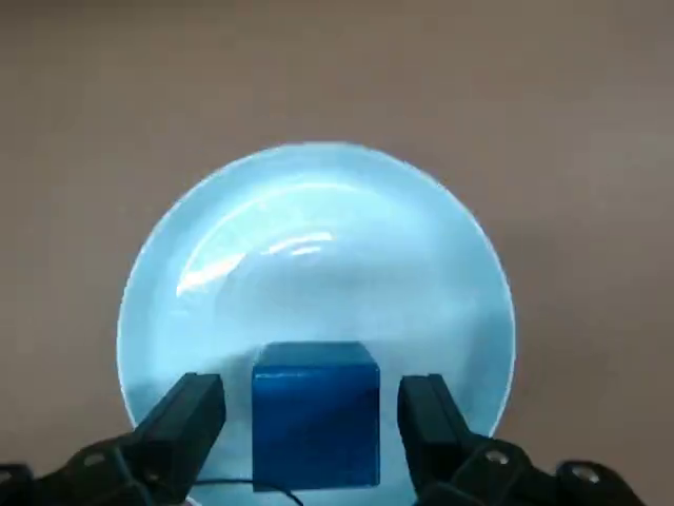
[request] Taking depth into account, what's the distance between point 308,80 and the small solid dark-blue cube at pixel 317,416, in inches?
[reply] 6 in
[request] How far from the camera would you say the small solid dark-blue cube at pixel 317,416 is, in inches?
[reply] 6 in
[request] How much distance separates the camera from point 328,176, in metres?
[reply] 0.20 m
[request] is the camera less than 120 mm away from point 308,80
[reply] no
